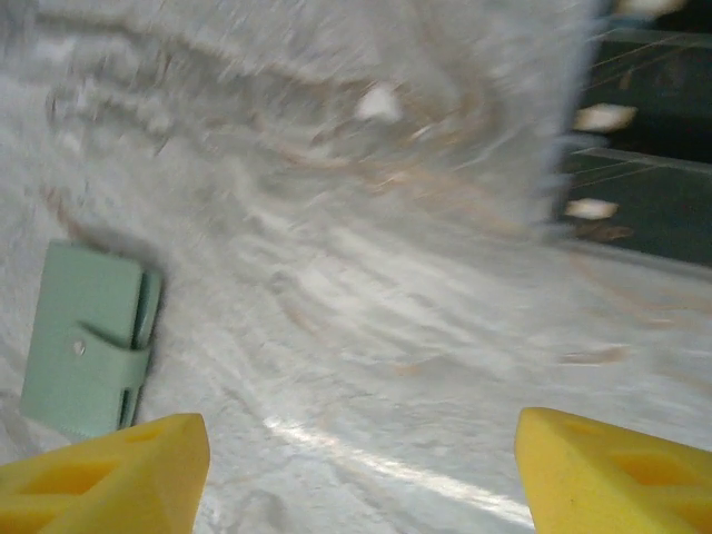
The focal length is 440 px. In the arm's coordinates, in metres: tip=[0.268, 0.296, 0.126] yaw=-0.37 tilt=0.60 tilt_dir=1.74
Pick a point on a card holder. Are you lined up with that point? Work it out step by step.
Card holder: at (97, 305)
Going straight down, the gripper lands at: (442, 359)
Error right in the image ≈ -0.184 m
Error up in the image ≈ 0.028 m
Image right, in the arm's axes = (cos(yaw), sin(yaw)) = (cos(-0.37), sin(-0.37)) = (0.932, -0.362)
Image up, in the arm's axes = (-sin(yaw), cos(yaw)) = (0.362, 0.932)
Move = error right × image right + error up × image up = -0.184 × (0.932, -0.362) + 0.028 × (0.362, 0.932) = (-0.161, 0.093) m
New position = tip + move = (0.268, 0.296) + (-0.161, 0.093) = (0.107, 0.389) m
Length of the move = √((-0.161)² + 0.093²) = 0.186 m
Lined up (within 0.02 m)? 0.186 ≥ 0.02, so no
